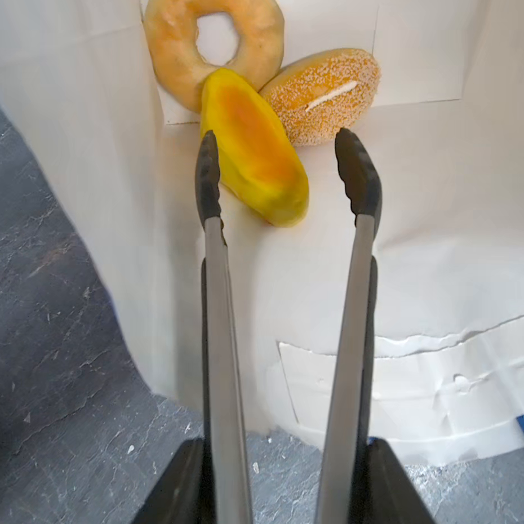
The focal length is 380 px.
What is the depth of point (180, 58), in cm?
25.3
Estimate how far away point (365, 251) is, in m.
0.12
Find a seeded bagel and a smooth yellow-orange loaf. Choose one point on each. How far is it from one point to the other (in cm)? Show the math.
Seeded bagel: pixel (324, 97), depth: about 26.5 cm
Smooth yellow-orange loaf: pixel (255, 147), depth: about 22.9 cm
Offset in the image plane: about 6.2 cm
Depth offset = 26.5 - 22.9 = 3.6 cm
Total distance = sqrt(offset in the image plane^2 + depth offset^2) = sqrt(6.2^2 + 3.6^2) = 7.2 cm
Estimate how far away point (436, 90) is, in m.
0.31
